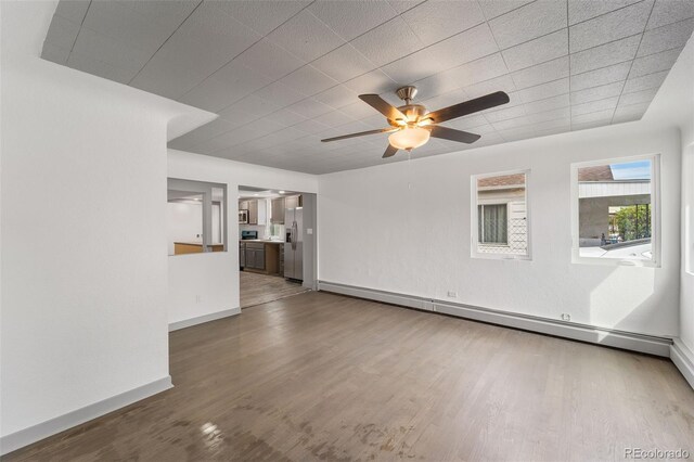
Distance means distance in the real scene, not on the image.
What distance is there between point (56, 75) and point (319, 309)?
414 centimetres

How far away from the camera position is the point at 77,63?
191 centimetres

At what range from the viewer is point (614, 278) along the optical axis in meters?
3.41

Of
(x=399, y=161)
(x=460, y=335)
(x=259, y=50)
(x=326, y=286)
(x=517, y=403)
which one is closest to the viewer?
(x=259, y=50)

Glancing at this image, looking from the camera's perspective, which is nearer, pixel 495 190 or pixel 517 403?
pixel 517 403

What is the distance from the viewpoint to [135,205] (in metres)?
2.51

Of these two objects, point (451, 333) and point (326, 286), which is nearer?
point (451, 333)

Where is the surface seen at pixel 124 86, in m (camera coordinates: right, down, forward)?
(-1.68, -1.09, 2.21)

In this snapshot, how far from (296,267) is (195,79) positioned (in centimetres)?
547

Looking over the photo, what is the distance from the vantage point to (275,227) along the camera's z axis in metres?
9.60

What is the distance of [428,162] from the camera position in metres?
4.83

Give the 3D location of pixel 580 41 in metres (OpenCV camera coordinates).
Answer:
(1.41, -1.14, 1.77)

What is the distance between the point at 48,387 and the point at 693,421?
4.64 metres

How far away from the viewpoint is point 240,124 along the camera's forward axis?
10.3 ft

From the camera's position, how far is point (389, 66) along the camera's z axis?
202cm

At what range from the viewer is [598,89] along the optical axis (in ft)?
7.82

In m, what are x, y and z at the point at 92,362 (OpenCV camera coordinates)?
(-1.95, 1.01, 2.26)

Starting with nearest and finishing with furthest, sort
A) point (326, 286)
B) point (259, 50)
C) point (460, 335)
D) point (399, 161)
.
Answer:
point (259, 50), point (460, 335), point (399, 161), point (326, 286)

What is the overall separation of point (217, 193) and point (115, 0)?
7241mm

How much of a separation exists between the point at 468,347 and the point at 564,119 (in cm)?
269

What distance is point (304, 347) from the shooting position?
3.48 metres

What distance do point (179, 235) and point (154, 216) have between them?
23.7 feet

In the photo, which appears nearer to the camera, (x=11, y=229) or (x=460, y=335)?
(x=11, y=229)
